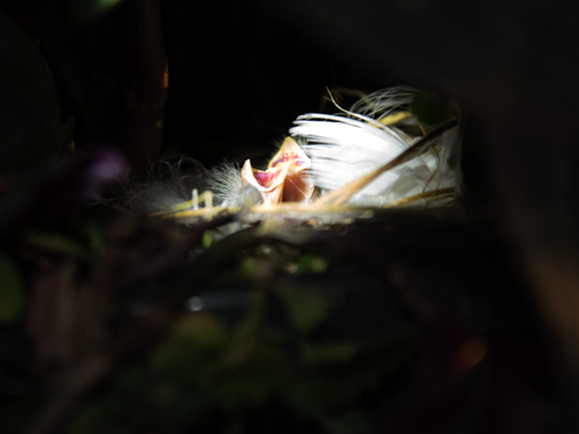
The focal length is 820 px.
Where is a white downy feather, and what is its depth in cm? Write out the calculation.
Position in the image: (373, 151)
Edges: (290, 130), (455, 172)
Apparent size = √((455 − 290)² + (172 − 130)²) = 170 px
True size ≈ 4.2 cm
Depth = focal length × true size / apparent size = 820 × 4.2 / 170 = 20.3 cm
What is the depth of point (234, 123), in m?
0.245
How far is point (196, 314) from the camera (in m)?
0.117
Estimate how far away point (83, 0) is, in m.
0.123
